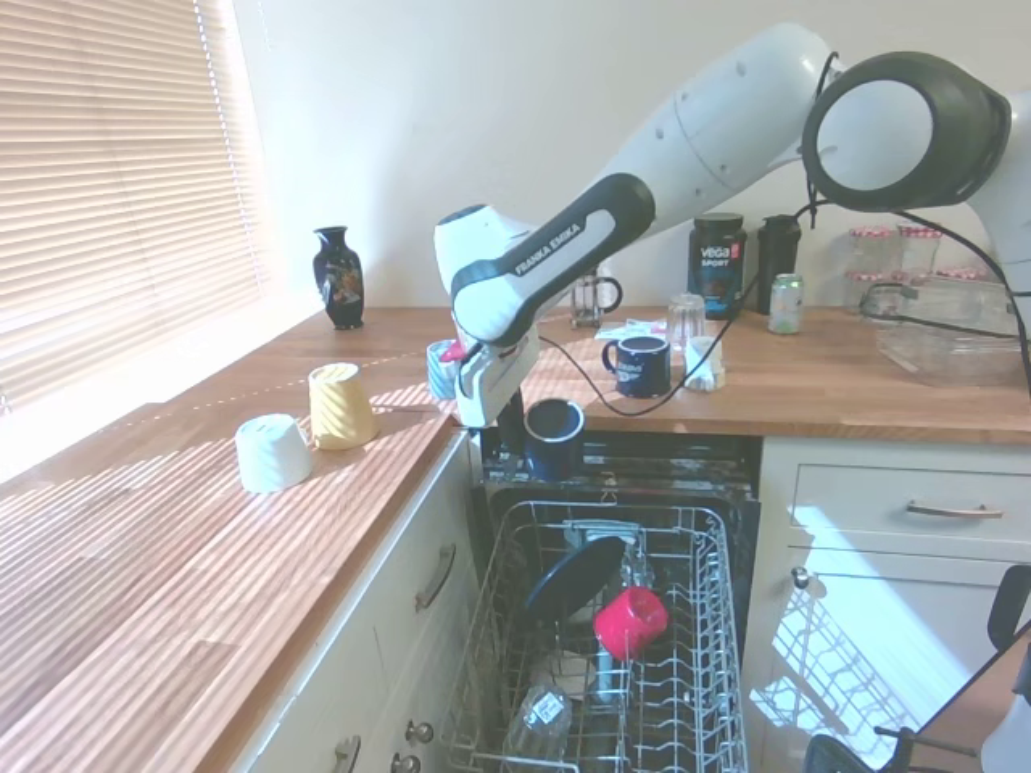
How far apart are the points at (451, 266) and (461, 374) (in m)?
0.13
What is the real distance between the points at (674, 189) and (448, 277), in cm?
31.1
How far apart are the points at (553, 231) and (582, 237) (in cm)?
3.0
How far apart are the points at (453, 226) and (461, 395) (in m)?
0.21
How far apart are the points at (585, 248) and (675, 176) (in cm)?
10.3
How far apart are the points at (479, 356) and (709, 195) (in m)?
0.35
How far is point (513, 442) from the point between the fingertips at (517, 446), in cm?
2.0
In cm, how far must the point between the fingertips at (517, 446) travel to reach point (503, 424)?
5.4
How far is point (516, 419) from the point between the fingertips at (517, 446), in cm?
5.4
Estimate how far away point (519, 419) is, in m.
0.91
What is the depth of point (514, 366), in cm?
88.1
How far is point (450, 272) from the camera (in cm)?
77.9
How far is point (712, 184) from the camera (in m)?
0.57
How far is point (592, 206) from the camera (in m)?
0.59
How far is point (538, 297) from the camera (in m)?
0.65
